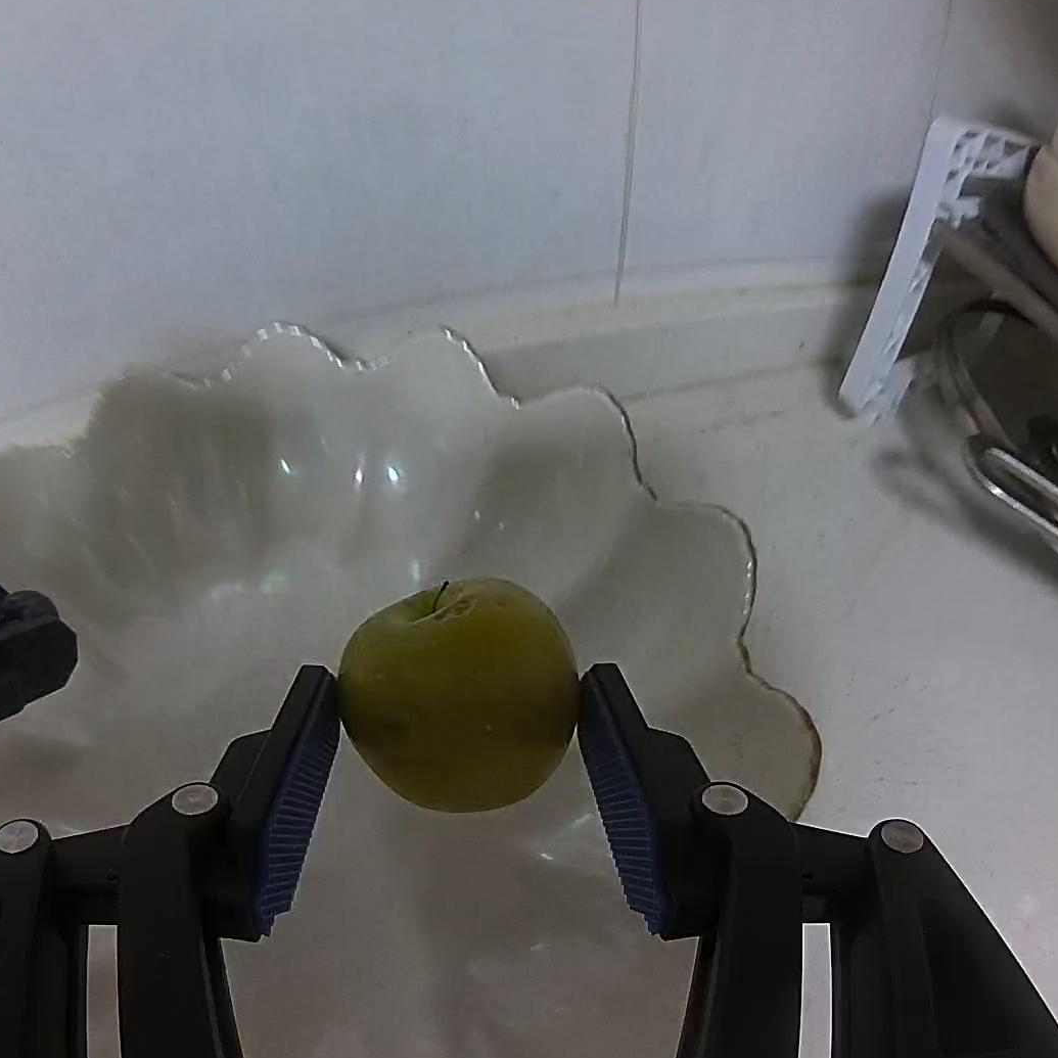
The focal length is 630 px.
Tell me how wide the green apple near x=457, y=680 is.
To grasp the green apple near x=457, y=680, the gripper must open about 4.1 cm.
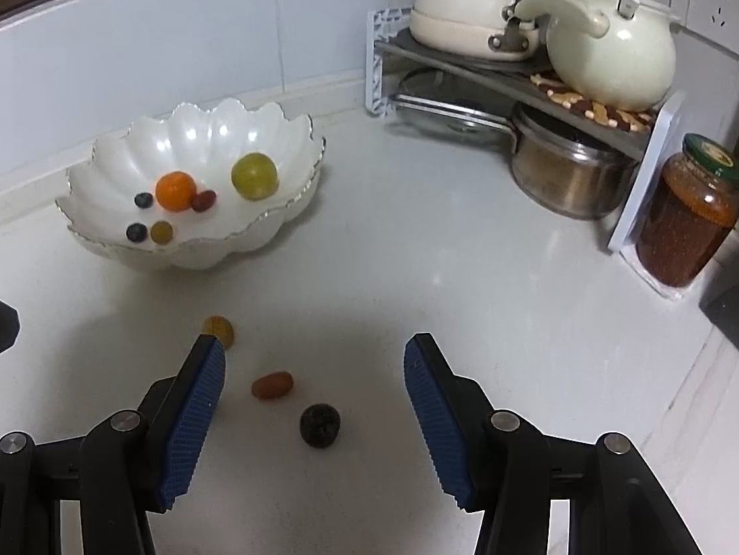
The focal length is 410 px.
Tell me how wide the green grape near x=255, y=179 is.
To grasp the green grape near x=255, y=179, the gripper must open about 4.8 cm.
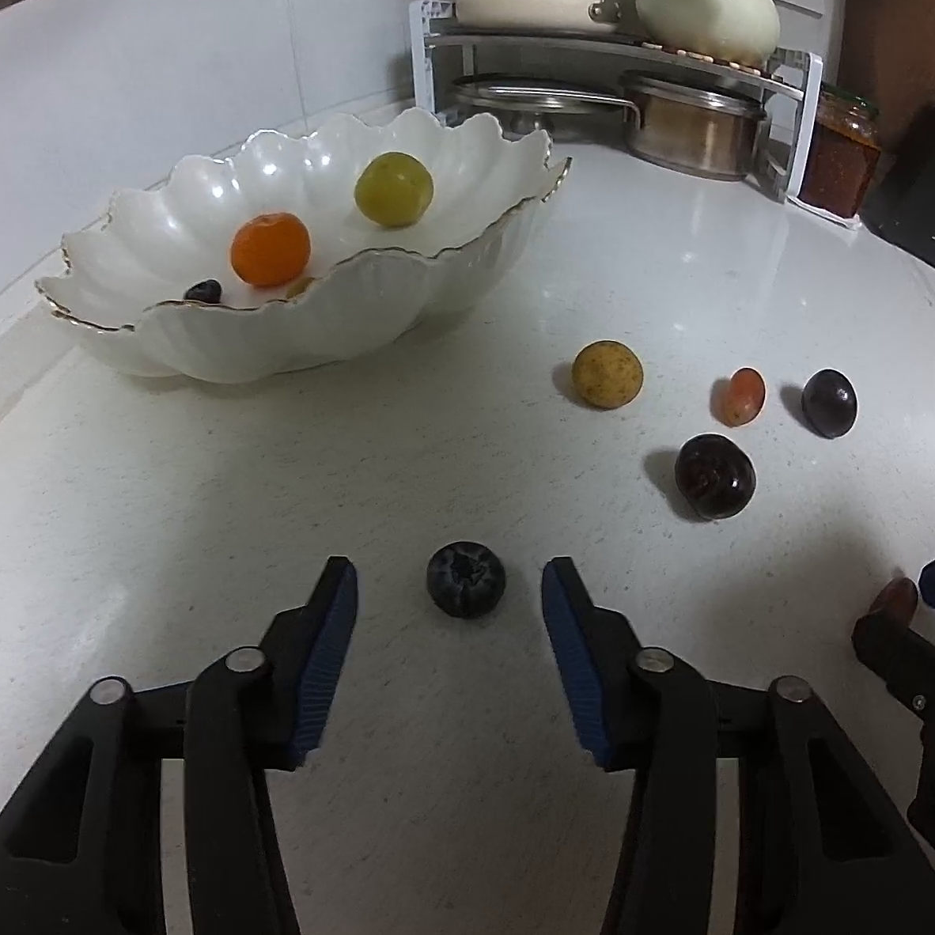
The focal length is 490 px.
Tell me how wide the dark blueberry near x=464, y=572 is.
To grasp the dark blueberry near x=464, y=572, the gripper must open about 2.2 cm.
